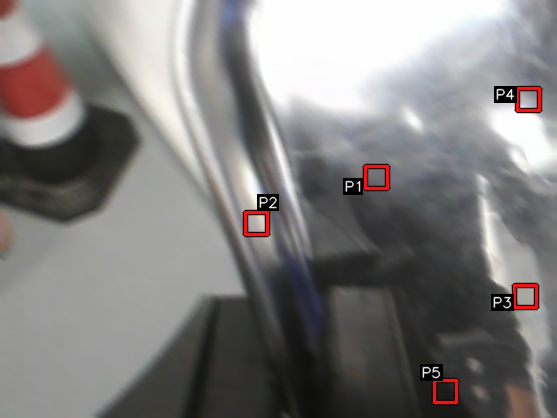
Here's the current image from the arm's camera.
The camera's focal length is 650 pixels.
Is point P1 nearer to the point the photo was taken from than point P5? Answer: Nope
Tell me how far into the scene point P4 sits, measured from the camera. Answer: 143 millimeters
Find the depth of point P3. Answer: 155 millimeters
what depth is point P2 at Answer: 124 millimeters
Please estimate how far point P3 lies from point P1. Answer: 46 millimeters
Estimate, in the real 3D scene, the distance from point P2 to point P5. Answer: 51 millimeters
